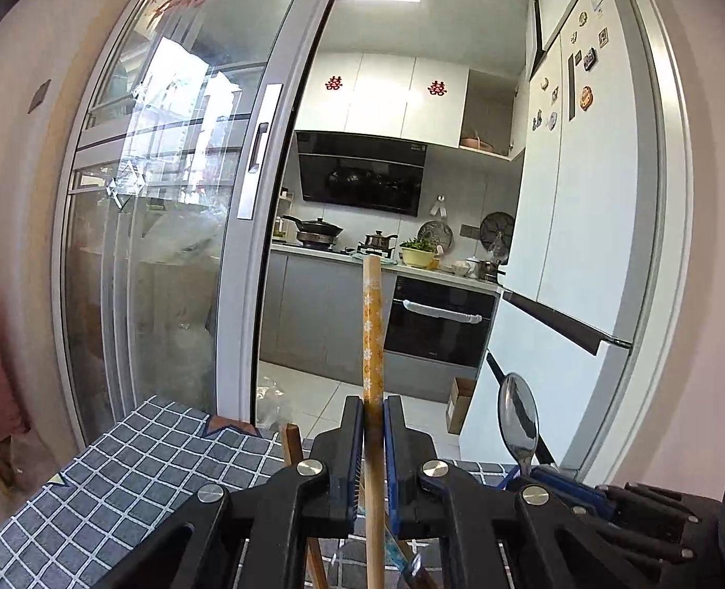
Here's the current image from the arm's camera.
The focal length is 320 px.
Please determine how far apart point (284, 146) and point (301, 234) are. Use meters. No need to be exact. 1.7
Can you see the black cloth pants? nope
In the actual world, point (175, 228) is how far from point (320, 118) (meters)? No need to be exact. 1.8
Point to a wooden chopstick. (372, 331)
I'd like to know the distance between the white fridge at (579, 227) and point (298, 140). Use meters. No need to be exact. 2.0
